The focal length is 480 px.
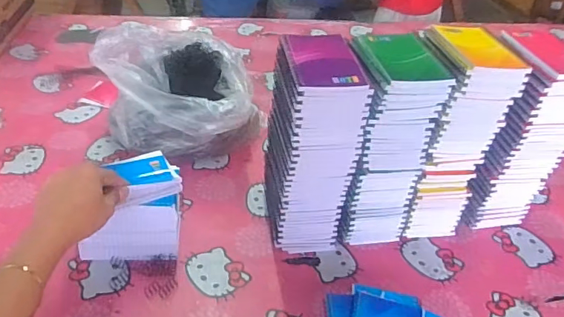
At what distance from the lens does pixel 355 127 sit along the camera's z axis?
0.583 metres

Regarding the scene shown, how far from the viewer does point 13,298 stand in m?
0.386

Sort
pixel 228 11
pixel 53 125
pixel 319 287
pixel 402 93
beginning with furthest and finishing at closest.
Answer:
pixel 228 11 > pixel 53 125 > pixel 319 287 > pixel 402 93

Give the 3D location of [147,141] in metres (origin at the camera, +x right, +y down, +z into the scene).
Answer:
(-0.225, -0.028, 0.785)

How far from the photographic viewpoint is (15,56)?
3.492 ft

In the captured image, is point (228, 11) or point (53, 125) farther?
point (228, 11)

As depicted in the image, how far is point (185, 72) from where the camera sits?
822mm

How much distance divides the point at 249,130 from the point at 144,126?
0.221 meters

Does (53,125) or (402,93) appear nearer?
(402,93)

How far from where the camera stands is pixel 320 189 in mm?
649

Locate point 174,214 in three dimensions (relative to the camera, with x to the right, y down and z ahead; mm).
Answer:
(-147, 76, 642)

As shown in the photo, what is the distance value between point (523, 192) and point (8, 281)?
0.703m

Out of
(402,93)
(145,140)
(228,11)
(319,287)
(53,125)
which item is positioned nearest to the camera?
(402,93)

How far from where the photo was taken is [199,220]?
74.3 cm

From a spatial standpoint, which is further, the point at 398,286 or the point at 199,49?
the point at 199,49

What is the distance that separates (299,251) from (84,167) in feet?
1.107

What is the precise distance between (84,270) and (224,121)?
29.1 centimetres

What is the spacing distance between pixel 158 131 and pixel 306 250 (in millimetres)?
302

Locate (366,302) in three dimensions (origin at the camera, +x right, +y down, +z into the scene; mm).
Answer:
(103, 177, 598)

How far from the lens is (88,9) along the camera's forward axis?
2.496m

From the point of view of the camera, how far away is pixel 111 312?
0.602 metres

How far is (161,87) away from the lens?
80.6 centimetres

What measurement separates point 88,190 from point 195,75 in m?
0.369
